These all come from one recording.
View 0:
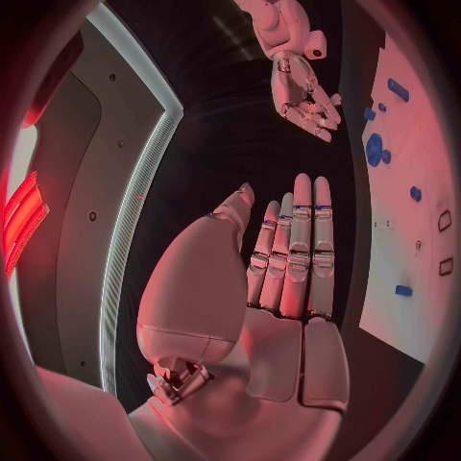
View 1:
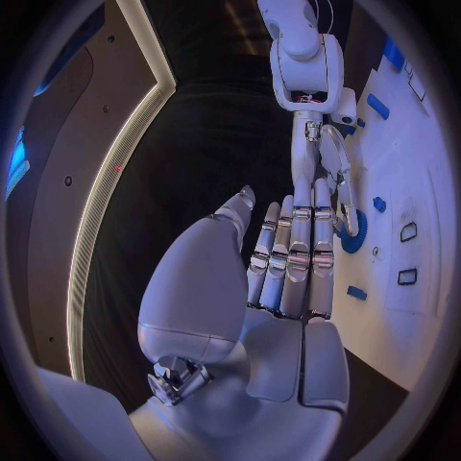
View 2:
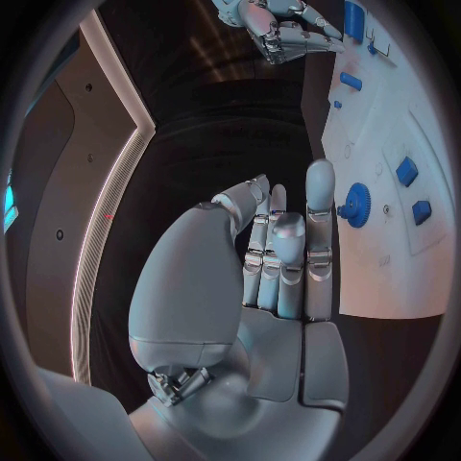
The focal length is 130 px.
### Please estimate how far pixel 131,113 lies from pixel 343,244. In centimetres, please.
212.3 centimetres

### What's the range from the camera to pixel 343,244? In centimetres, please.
21.1 centimetres

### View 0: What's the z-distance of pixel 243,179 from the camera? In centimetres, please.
72.5 centimetres

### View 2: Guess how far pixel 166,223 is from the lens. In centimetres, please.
74.8 centimetres

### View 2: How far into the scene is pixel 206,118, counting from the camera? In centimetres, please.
113.4 centimetres

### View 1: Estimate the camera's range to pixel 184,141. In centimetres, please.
86.0 centimetres

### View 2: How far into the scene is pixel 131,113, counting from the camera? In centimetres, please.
109.5 centimetres

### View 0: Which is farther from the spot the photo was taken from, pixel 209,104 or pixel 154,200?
Pixel 209,104

